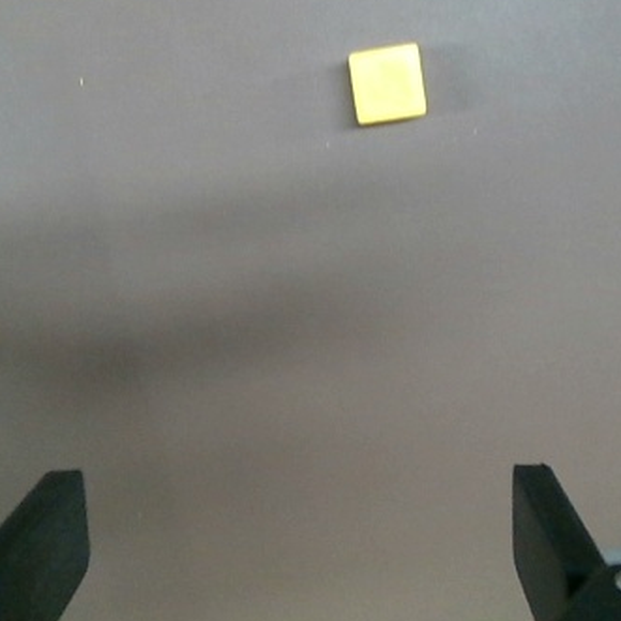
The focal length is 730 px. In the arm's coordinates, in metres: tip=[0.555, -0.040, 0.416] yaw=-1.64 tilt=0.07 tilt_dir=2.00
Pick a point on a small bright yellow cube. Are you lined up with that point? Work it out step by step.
Small bright yellow cube: pixel (387, 75)
Spot straight below the gripper: (363, 210)
Gap right in the picture ≈ 0.019 m
Gap up in the picture ≈ 0.104 m
Picture right, in the arm's axes = (cos(yaw), sin(yaw)) = (cos(-1.64), sin(-1.64)) = (-0.069, -0.998)
Picture up, in the arm's axes = (-sin(yaw), cos(yaw)) = (0.998, -0.069)
Move = gap right · picture right + gap up · picture up = 0.019 · (-0.069, -0.998) + 0.104 · (0.998, -0.069) = (0.102, -0.026) m
Target = tip + move = (0.555, -0.040) + (0.102, -0.026) = (0.657, -0.066) m
Distance to move = √(0.102² + (-0.026)²) = 0.105 m
Lined up (within 0.02 m)? 0.105 ≥ 0.02, so no
